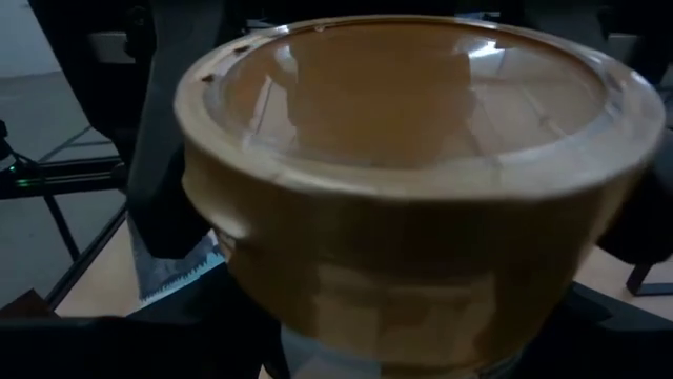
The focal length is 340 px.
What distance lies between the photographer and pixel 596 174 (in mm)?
43

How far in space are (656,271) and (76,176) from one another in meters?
0.724

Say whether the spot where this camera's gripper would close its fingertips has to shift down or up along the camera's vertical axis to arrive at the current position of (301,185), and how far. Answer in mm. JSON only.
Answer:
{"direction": "up", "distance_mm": 19}

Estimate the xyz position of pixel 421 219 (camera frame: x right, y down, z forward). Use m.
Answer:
(0.010, 0.004, 0.042)

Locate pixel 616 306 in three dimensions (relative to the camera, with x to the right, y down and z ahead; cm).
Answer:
(5.1, 2.1, 6.2)

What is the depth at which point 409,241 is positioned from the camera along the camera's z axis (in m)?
0.044

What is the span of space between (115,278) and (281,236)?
1.263 ft

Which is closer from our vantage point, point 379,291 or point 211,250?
point 379,291

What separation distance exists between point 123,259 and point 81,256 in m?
0.060

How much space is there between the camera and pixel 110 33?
10.6 cm

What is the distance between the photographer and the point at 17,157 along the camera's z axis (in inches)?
20.20

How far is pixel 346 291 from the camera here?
0.165ft

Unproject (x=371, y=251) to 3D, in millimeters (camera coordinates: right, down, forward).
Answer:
(4, 8, 45)

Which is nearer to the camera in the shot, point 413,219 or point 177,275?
point 413,219

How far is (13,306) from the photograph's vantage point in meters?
0.172

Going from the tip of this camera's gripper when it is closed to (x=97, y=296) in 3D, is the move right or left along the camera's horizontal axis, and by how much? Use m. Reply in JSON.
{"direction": "left", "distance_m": 0.249}

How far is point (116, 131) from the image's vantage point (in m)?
0.121

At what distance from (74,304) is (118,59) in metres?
0.326

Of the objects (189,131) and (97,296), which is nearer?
(189,131)

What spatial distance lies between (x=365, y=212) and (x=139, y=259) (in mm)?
385

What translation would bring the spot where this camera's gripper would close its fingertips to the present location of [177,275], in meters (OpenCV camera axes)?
(-0.168, 0.064, 0.221)

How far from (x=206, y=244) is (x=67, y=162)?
1.192ft

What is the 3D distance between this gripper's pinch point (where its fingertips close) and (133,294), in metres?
0.316

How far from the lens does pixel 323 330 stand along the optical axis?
2.25 inches

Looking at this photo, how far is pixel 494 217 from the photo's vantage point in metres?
0.041
